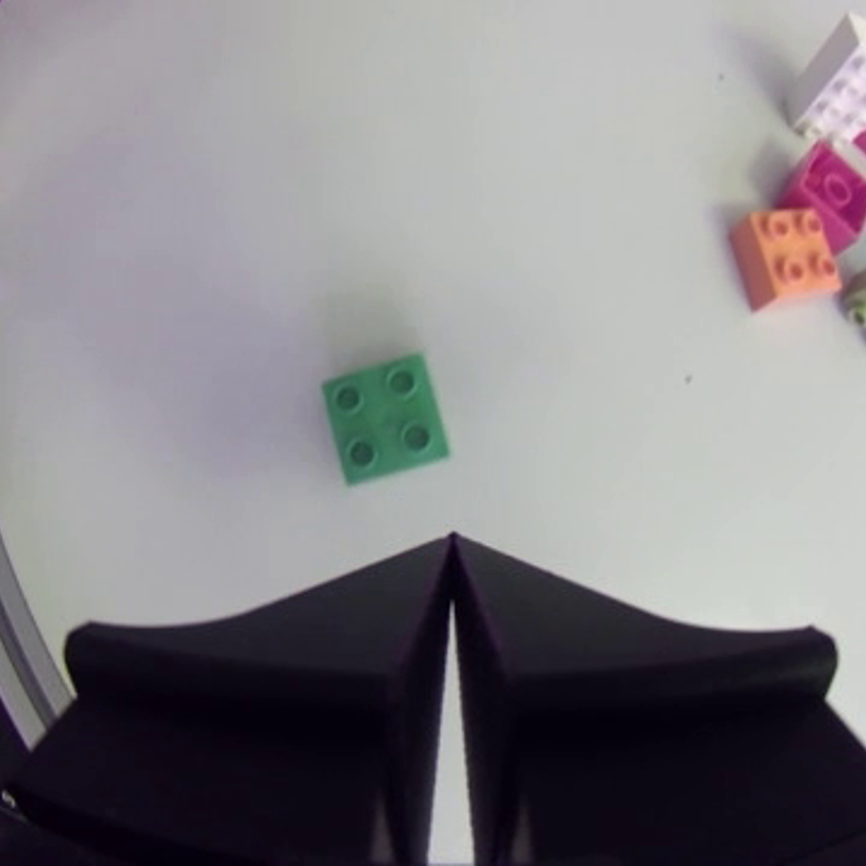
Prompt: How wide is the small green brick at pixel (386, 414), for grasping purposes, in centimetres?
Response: 3.1 cm

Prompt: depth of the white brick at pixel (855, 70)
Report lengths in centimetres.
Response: 13.7 cm

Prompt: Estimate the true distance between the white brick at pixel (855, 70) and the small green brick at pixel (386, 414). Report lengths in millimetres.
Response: 214 mm

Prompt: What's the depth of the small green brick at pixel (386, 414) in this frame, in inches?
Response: 6.1 in

